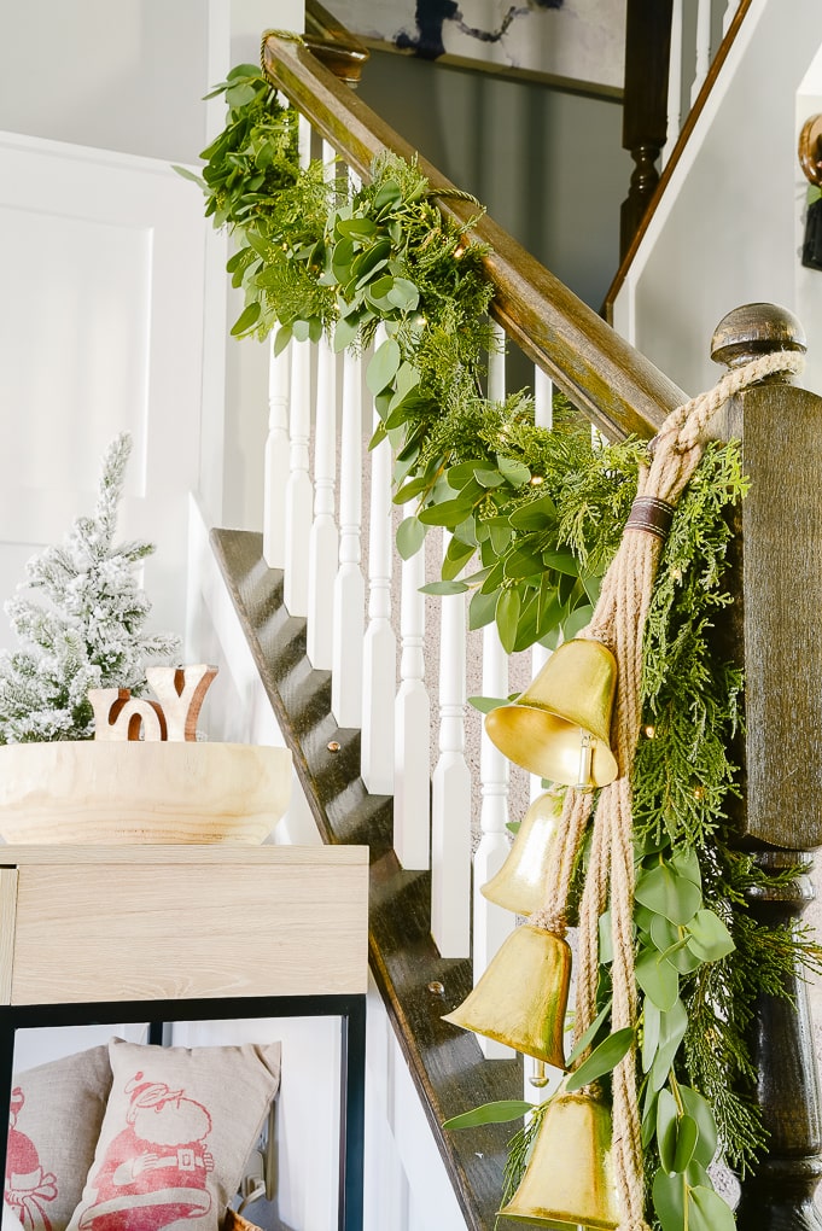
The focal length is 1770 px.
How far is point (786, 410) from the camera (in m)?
1.535
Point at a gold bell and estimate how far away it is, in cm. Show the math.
Position in the image: (563, 718)
Endpoints: (541, 776), (593, 641)
Size in the image = sqrt((593 - 541)^2 + (776 - 641)^2) = 145 px
Actual size ≈ 12.4 cm
Depth = focal length * actual size / size in the image = 1770 * 12.4 / 145 = 151.4 cm
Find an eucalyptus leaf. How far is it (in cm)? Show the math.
Position in the image: (669, 1043)
Endpoints: (654, 1089), (680, 998)
Size in the image = sqrt((680 - 654)^2 + (1089 - 998)^2) = 95 px
Actual size ≈ 7.7 cm
Depth = focal length * actual size / size in the image = 1770 * 7.7 / 95 = 143.5 cm
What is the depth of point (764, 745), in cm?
149.4
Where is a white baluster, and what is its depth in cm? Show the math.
Position in the image: (538, 659)
Endpoints: (538, 1102), (543, 373)
Size in the image = sqrt((543 - 538)^2 + (1102 - 373)^2) = 729 px
Actual size ≈ 80.0 cm
Depth = focal length * actual size / size in the image = 1770 * 80.0 / 729 = 194.2 cm
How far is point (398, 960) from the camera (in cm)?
215.1
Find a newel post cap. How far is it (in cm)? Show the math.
Position in the image: (756, 333)
Endpoints: (711, 344), (802, 325)
Size in the image = sqrt((802 - 711)^2 + (344 - 325)^2) = 93 px
Actual size ≈ 8.1 cm
Depth = focal length * actual size / size in the image = 1770 * 8.1 / 93 = 154.2 cm
